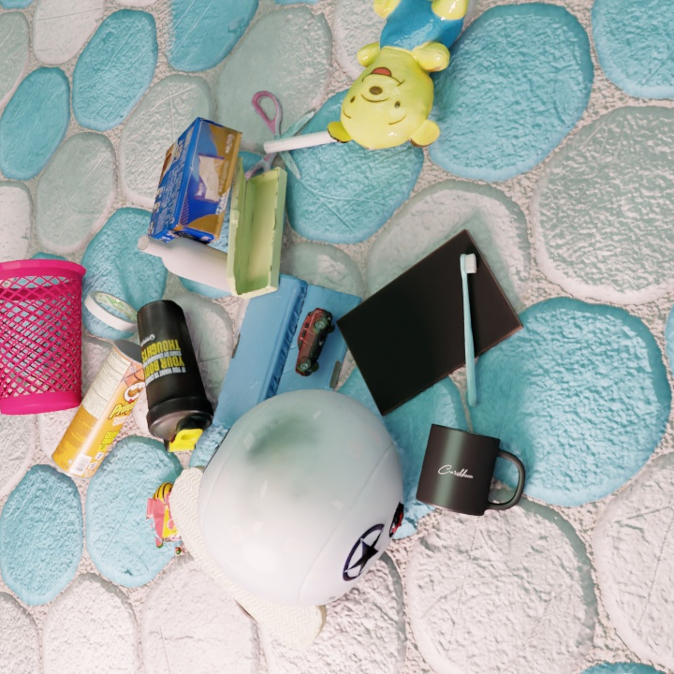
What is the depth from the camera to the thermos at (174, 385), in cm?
125.1
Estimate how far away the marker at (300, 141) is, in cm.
121.0
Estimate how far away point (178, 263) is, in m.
1.156
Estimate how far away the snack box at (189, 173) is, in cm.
123.4
